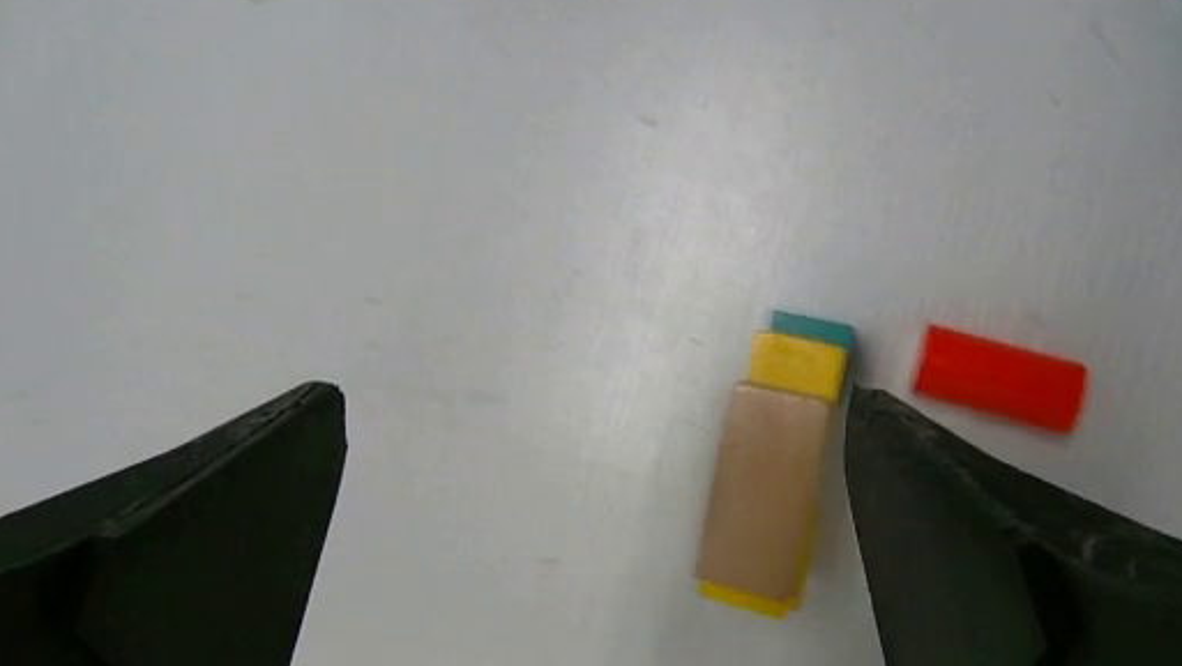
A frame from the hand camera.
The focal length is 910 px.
Is the pixel column number of the yellow block located at column 791, row 365 higher than that of the image's centre column?

yes

Does the left side of the frame lie nearer to the yellow block located at column 791, row 365 than the right side does?

no

